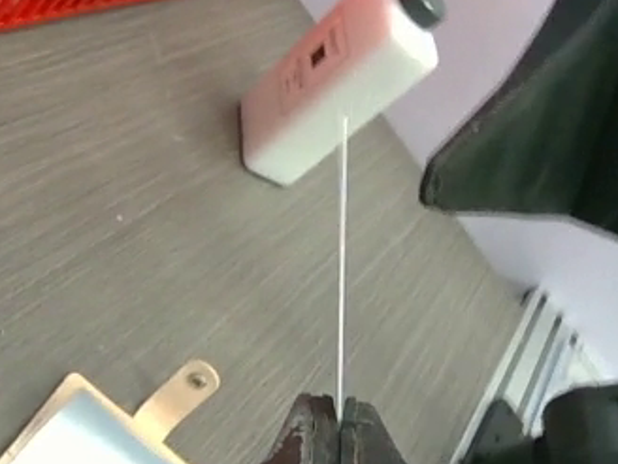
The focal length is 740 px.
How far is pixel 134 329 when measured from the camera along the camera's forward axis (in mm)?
430

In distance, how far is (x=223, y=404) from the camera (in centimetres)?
44.4

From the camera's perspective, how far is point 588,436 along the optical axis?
47.5 centimetres

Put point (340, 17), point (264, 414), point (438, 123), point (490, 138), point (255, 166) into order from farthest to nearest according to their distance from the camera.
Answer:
point (438, 123)
point (255, 166)
point (340, 17)
point (264, 414)
point (490, 138)

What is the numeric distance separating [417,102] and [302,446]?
2.278ft

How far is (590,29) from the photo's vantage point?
211 mm

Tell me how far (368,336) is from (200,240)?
0.516 feet

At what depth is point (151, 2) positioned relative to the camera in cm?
59.7

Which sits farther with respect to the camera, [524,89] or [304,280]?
[304,280]

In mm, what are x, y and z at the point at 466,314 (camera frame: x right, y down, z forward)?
(150, 78, 694)

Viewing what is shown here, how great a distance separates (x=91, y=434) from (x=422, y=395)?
295mm

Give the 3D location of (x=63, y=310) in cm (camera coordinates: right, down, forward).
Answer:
(-13.3, 4.3, 40.6)

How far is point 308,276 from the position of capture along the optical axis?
1.836 ft

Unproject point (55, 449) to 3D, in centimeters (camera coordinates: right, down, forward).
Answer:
(-12.3, 10.6, 35.5)

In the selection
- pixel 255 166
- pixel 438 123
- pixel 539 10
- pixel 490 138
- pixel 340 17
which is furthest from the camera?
pixel 438 123

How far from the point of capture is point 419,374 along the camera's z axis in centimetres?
59.4

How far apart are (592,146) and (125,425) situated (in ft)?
0.840

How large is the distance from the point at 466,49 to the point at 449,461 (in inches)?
15.53

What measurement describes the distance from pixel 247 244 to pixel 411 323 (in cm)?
17.3

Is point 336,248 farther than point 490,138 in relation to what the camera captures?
Yes

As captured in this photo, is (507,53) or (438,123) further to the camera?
(438,123)

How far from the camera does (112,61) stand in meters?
0.533

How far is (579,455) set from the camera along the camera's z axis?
472 mm
